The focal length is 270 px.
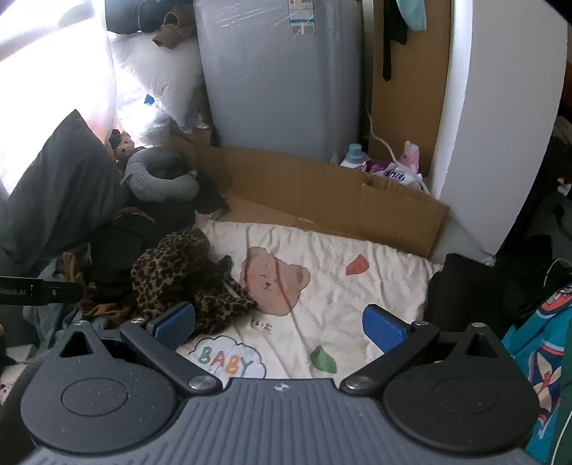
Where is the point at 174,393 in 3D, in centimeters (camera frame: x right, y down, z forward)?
(-2.7, 3.6, 5.2)

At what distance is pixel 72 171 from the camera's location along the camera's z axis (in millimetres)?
571

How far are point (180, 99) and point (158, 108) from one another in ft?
0.330

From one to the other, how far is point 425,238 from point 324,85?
0.475m

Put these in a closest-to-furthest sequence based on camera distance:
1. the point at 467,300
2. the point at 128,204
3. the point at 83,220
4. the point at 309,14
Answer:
the point at 309,14 < the point at 467,300 < the point at 83,220 < the point at 128,204

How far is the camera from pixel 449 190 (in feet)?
1.781

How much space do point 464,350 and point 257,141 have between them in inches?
31.58

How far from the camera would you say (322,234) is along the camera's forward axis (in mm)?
803

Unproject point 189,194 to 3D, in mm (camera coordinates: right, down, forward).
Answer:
(-331, -163, 854)

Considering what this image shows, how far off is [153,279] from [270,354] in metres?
0.305

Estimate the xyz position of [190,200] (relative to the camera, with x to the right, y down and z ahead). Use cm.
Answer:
(-33.2, -14.3, 86.1)

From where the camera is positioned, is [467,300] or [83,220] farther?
[83,220]

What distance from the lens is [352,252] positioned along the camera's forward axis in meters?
0.742

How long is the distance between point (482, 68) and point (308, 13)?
0.384 meters

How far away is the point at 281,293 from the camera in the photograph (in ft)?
2.173

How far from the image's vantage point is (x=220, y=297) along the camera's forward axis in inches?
24.66

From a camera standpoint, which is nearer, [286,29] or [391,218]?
[286,29]

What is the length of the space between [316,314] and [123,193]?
695mm

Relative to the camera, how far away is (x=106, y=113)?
615mm

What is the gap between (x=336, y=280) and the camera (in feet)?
2.234

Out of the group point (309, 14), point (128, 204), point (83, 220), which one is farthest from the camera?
point (128, 204)

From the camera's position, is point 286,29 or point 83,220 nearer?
point 286,29

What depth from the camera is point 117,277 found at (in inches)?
22.93
